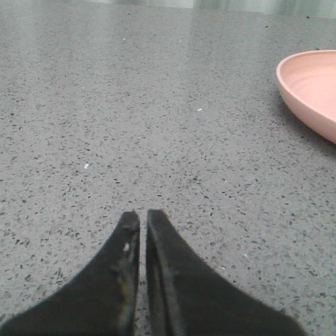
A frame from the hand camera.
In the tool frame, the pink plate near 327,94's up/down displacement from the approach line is 0.011 m up.
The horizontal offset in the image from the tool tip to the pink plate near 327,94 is 0.172 m to the right.
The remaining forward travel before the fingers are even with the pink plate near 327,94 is 0.216 m.
